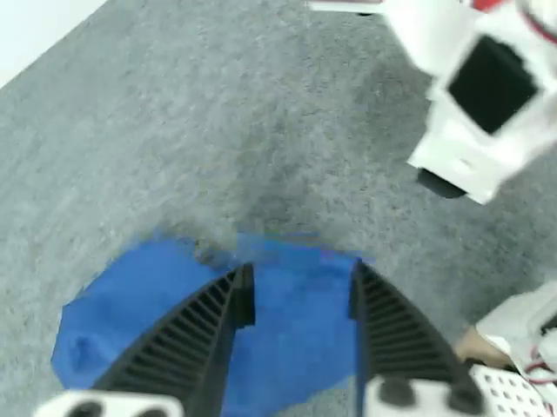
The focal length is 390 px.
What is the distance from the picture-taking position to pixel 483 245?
33.0cm

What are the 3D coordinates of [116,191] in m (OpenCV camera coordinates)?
(-0.153, -0.016, 0.375)

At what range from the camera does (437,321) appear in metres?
0.31

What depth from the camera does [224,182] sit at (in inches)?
14.51

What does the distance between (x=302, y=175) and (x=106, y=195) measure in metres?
0.19

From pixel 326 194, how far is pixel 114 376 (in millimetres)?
289

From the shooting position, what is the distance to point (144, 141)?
0.39m

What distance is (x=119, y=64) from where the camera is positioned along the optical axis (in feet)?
1.38

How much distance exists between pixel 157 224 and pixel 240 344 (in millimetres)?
131

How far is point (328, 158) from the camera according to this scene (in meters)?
0.37

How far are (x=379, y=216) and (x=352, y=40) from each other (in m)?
0.19

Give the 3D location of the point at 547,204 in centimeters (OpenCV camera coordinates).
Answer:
(23.2, -0.3, 33.7)

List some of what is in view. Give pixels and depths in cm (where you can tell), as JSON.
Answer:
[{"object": "blue shirt", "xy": [131, 313]}, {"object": "grey table", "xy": [217, 112], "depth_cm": 39.3}]

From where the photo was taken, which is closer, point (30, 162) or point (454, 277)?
point (454, 277)

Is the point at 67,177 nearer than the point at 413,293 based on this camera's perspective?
No

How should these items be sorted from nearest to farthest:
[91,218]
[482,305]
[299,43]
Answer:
[482,305] → [91,218] → [299,43]

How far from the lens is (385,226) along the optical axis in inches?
13.51

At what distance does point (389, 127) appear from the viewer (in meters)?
0.37
